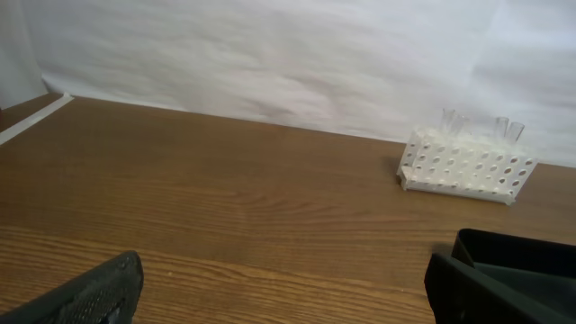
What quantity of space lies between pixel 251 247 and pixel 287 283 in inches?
2.40

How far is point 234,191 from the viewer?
1.362ft

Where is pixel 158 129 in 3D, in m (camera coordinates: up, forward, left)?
(0.064, 0.553, 0.236)

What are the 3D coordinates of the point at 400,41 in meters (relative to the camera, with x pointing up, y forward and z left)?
(0.224, 0.536, -0.217)

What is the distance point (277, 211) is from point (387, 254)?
145 millimetres

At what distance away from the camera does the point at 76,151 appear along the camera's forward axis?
452 mm

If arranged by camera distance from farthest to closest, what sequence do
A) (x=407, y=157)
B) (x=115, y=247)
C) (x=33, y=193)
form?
(x=407, y=157)
(x=33, y=193)
(x=115, y=247)

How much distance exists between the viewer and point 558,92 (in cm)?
55.4

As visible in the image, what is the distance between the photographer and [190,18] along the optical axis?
545 mm

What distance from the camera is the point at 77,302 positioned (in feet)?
0.232

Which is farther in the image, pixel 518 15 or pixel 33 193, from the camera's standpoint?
pixel 518 15

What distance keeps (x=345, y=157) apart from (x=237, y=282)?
1.079 ft

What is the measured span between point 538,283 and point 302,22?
20.11 inches

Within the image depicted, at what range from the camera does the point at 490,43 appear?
0.526 m

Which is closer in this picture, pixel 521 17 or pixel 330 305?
pixel 330 305

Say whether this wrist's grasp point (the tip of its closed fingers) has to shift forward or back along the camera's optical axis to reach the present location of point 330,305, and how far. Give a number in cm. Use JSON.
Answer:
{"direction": "forward", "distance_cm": 18.0}

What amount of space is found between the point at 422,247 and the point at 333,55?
0.376 metres

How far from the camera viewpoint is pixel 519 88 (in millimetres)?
557

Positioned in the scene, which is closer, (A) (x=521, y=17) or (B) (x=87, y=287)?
(B) (x=87, y=287)

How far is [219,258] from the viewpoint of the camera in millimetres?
309

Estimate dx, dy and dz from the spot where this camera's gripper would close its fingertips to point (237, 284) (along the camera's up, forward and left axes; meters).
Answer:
(-0.084, 0.188, 0.045)

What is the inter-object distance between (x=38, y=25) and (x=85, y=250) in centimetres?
54.5

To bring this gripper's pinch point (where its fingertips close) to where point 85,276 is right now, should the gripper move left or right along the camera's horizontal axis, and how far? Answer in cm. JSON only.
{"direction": "left", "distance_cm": 5.2}

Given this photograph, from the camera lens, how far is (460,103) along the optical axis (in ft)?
1.907

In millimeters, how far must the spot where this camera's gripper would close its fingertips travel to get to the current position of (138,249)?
267

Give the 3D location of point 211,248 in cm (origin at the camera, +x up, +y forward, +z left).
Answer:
(-9.5, 32.0, 7.8)

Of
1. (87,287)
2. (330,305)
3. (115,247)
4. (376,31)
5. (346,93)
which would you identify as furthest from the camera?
(346,93)
